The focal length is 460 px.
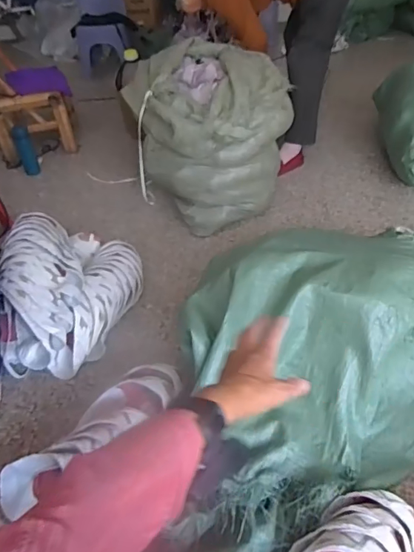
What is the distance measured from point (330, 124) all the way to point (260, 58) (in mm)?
845

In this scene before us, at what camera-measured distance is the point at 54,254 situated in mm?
1205

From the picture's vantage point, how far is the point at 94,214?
181.2cm

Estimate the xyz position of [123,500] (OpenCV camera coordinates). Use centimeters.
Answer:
(-5.9, 16.2, 36.2)

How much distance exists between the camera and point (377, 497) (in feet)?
2.709

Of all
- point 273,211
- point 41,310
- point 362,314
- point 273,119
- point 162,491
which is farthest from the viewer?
point 273,211

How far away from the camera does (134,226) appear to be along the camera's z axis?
1730 millimetres

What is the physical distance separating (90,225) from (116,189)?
0.962 ft

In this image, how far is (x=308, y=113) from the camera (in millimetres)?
1826

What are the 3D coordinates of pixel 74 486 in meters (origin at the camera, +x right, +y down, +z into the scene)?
(-0.093, 0.150, 0.359)

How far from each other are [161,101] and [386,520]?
1.302 meters

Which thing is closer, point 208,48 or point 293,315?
point 293,315

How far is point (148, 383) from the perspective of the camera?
1.031 m

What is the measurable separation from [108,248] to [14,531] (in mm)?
1103

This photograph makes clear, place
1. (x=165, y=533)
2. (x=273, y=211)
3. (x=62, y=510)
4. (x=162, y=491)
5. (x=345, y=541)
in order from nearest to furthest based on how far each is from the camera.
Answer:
(x=62, y=510) → (x=162, y=491) → (x=345, y=541) → (x=165, y=533) → (x=273, y=211)

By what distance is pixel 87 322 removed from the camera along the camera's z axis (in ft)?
4.003

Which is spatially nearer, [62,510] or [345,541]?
[62,510]

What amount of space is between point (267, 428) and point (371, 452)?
22.2 centimetres

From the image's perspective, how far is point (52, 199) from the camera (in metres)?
1.923

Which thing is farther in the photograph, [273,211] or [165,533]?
[273,211]

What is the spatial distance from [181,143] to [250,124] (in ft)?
0.757

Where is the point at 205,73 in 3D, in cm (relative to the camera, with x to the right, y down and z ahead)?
(-0.7, -75.4, 162.7)

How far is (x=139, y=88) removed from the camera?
1.708 m
